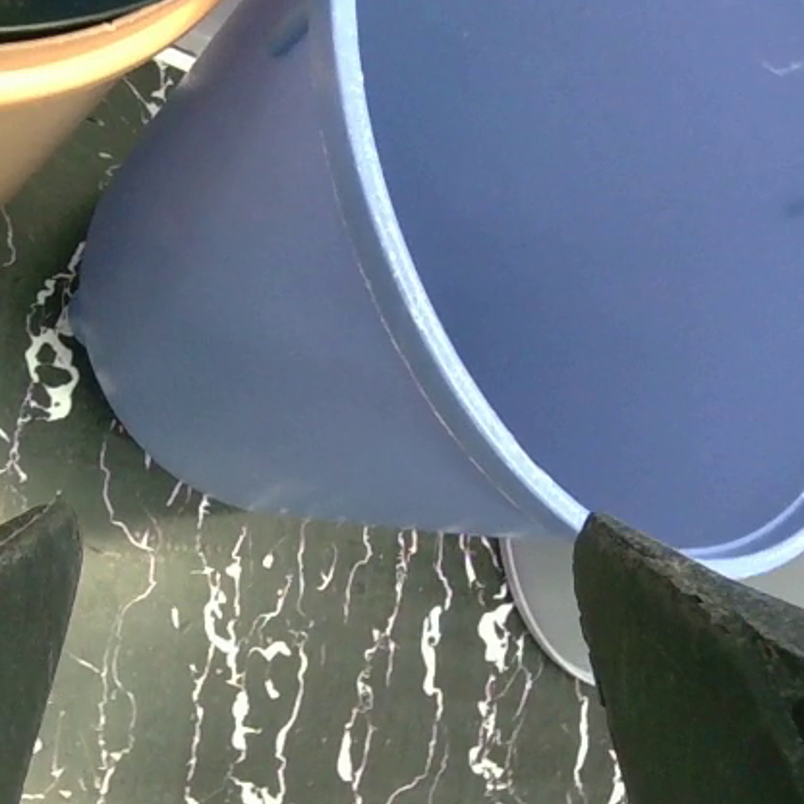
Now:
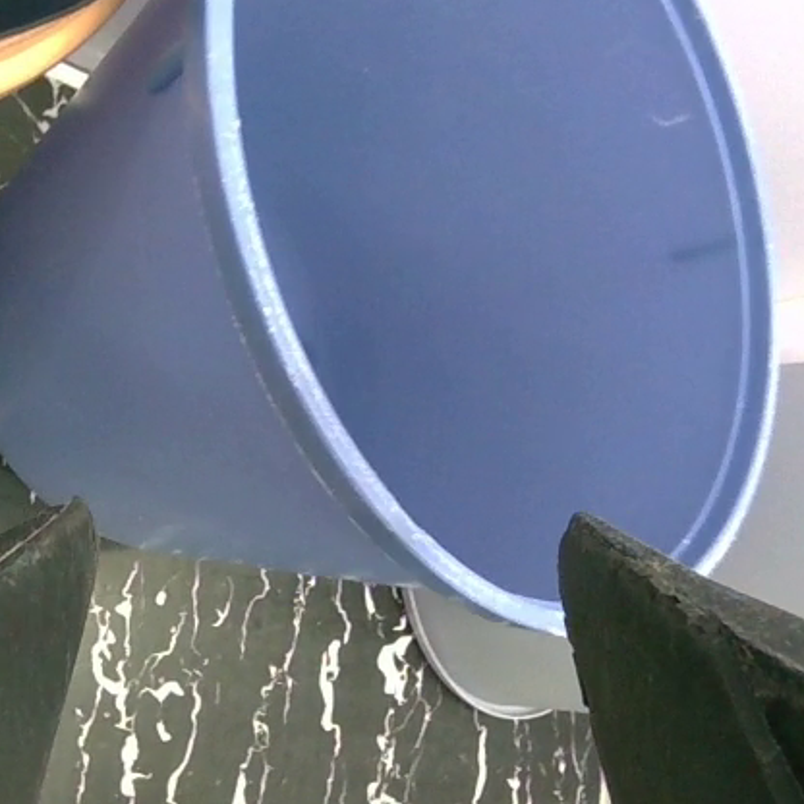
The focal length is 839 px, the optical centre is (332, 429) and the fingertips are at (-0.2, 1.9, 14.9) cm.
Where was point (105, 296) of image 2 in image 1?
[221, 256]
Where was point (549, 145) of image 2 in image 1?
[657, 101]
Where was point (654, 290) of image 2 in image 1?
[768, 246]
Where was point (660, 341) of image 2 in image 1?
[775, 296]
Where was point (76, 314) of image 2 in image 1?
[192, 276]
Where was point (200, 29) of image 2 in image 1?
out of view
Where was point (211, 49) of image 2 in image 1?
[335, 7]
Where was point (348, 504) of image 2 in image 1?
[471, 447]
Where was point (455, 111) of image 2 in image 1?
[558, 70]
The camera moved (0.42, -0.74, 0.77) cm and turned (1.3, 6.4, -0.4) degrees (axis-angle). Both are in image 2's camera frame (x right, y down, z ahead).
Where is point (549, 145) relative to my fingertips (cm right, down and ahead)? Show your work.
Match in image 1: (657, 101)
Lens distortion: small, but there's too little parallax to triangulate reliably
Depth by eye ≈ 33.2 cm
Right of the camera = (x − centre x) × depth ÷ focal length = (549 − 332) × 33.2 ÷ 839 = 8.6 cm
Down from the camera = (y − centre y) × depth ÷ focal length = (145 − 429) × 33.2 ÷ 839 = -11.2 cm
Offset = (right, down, depth) − fingertips = (8.6, -11.2, 33.2) − (-0.2, 1.9, 14.9) = (8.8, -13.1, 18.3) cm
If I closed now, would that point be between the fingertips? no
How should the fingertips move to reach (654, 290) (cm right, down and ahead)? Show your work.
Match in image 1: (768, 246)
Lens distortion: small, but there's too little parallax to triangulate reliably
Depth by eye ≈ 32.3 cm
Right of the camera = (x − centre x) × depth ÷ focal length = (654 − 332) × 32.3 ÷ 839 = 12.4 cm
Down from the camera = (y − centre y) × depth ÷ focal length = (290 − 429) × 32.3 ÷ 839 = -5.4 cm
Offset = (right, down, depth) − fingertips = (12.4, -5.4, 32.3) − (-0.2, 1.9, 14.9) = (12.6, -7.3, 17.4) cm
If I closed now, would that point be between the fingertips? no
